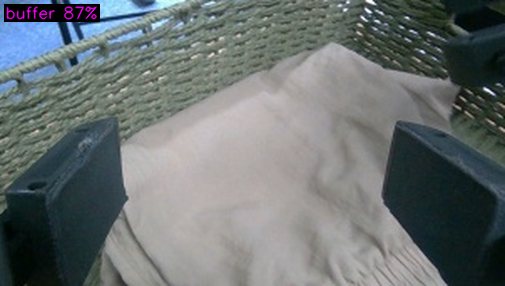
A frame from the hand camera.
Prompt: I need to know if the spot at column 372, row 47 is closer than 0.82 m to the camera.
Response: Yep

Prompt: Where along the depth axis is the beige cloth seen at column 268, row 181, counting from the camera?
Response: 0.265 m

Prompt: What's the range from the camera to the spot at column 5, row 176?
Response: 0.208 m

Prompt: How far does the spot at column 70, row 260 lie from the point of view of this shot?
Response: 0.070 m

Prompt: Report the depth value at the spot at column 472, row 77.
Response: 0.162 m

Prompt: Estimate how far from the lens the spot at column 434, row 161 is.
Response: 0.086 m

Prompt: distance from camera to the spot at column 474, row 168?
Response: 0.078 m

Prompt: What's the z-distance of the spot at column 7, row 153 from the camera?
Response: 0.198 m

